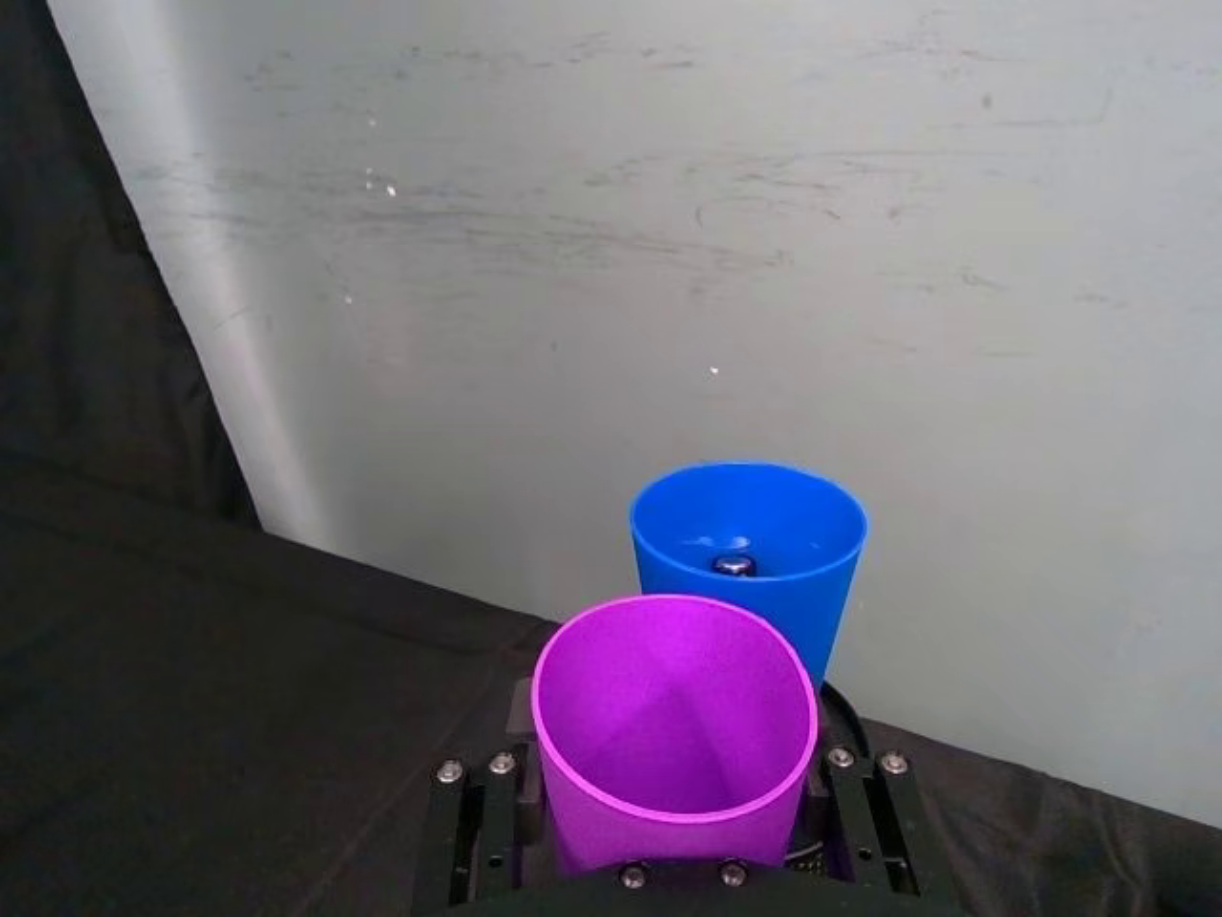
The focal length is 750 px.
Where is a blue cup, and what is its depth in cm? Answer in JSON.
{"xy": [774, 524], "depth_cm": 22.9}
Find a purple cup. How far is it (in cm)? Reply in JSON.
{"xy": [673, 705], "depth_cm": 15.0}
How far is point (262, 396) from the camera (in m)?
0.94
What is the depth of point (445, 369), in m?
0.79
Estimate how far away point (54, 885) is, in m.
0.31
